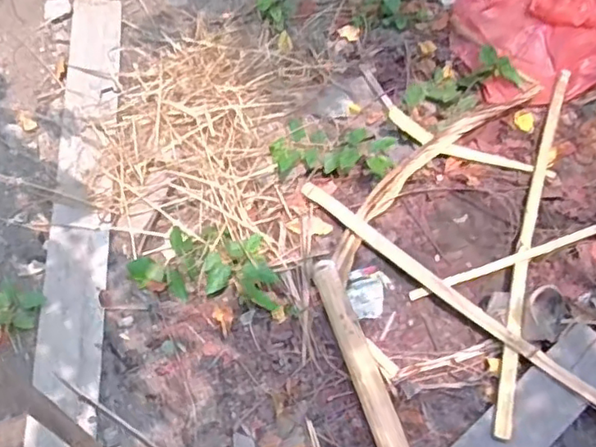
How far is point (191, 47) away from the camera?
1.391m

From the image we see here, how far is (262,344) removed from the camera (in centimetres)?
101.0

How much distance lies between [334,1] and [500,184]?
628 millimetres

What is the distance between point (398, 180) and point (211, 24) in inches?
23.33

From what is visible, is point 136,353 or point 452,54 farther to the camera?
point 452,54

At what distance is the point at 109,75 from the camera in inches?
52.52

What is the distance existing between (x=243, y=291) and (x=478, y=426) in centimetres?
44.2

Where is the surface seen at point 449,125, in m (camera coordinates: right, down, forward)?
(0.292, -0.182, 1.278)

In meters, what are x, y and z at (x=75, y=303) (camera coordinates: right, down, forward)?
(-0.390, 0.141, 1.021)

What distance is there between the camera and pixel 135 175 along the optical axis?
117.5cm

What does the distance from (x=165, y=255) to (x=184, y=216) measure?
94 mm

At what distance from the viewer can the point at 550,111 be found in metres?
1.342

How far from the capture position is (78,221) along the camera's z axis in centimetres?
112.5

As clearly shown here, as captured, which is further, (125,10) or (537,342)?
(125,10)

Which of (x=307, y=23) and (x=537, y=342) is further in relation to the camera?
(x=307, y=23)

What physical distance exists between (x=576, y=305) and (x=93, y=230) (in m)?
0.855

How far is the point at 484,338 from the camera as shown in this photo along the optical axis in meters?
1.005

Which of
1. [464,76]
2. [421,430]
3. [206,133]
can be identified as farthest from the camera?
[464,76]

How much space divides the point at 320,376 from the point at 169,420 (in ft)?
0.833

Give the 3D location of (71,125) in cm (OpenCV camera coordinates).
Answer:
(-46.3, -19.0, 124.5)

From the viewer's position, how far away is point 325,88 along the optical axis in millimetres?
1354

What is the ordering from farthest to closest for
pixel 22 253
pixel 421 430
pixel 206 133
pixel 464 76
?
pixel 464 76 > pixel 206 133 > pixel 22 253 > pixel 421 430

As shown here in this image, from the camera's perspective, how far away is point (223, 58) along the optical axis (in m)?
1.369
